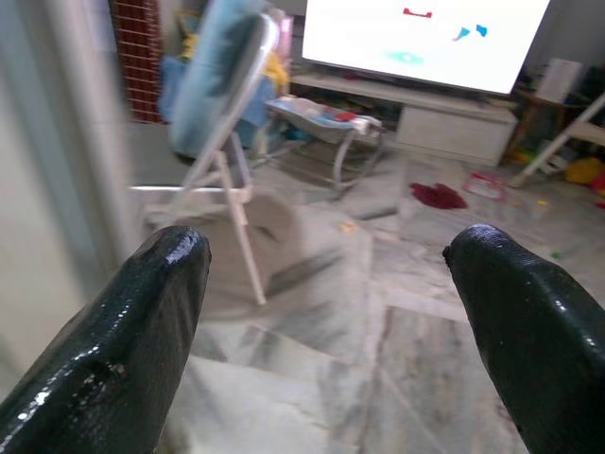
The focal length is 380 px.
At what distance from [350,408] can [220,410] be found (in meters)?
0.302

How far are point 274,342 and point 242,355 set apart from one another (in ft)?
0.299

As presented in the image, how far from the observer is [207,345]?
0.995 meters

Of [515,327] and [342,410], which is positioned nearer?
[515,327]

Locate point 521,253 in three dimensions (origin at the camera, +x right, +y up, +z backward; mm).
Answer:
(46, -6, -81)

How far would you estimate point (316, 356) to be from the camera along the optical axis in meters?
1.006

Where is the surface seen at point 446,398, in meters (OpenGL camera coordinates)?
(0.358, -0.436, -0.949)

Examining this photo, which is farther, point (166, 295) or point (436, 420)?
point (436, 420)

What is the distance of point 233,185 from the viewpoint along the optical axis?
0.902m

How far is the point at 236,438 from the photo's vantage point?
828mm

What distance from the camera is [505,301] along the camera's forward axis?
0.080 m

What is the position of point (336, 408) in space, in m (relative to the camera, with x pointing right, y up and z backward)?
(0.079, -0.437, -0.903)

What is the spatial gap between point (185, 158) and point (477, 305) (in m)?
0.961

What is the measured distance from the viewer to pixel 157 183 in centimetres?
87.1

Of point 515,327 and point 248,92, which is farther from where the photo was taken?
point 248,92

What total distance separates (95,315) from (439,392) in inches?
41.60

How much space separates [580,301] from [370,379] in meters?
0.988

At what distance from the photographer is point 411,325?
3.682 ft

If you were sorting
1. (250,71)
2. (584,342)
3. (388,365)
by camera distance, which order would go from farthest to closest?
1. (388,365)
2. (250,71)
3. (584,342)

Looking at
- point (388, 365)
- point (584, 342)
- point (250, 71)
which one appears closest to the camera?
point (584, 342)

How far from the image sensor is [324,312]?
1.127m

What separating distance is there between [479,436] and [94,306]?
3.440 feet

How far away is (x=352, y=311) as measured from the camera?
114.1cm
